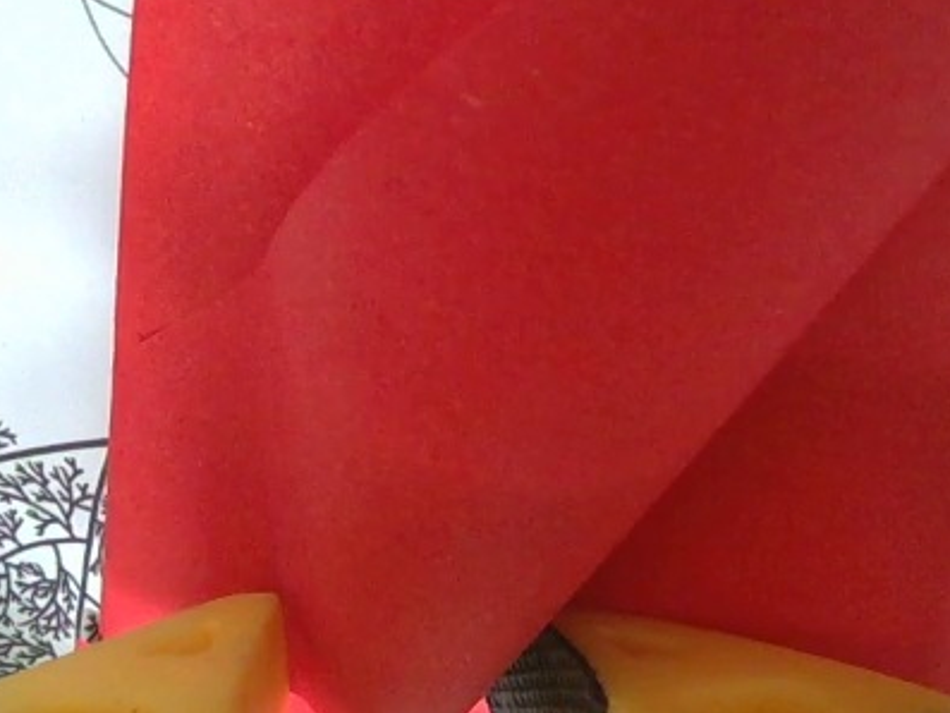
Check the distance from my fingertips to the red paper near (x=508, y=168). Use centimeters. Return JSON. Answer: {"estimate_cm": 5.0}
